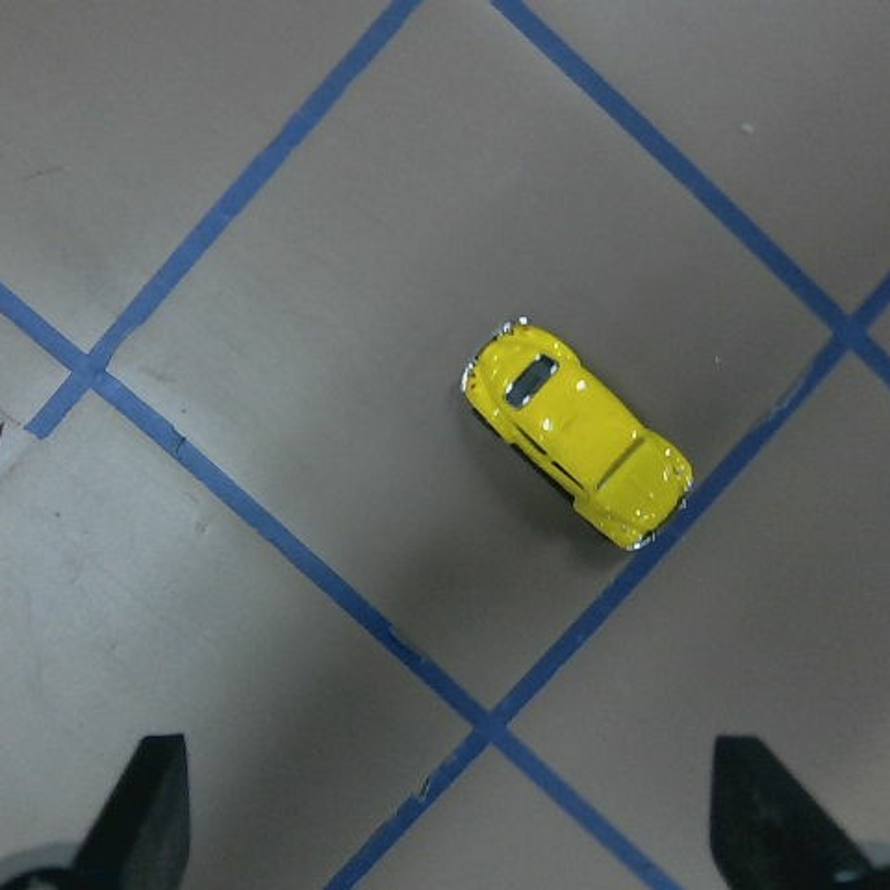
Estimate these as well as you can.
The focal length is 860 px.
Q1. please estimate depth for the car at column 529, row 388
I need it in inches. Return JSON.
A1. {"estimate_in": 14.1}

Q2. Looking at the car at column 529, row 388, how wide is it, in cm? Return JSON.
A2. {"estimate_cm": 4.4}

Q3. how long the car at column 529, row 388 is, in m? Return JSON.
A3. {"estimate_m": 0.108}

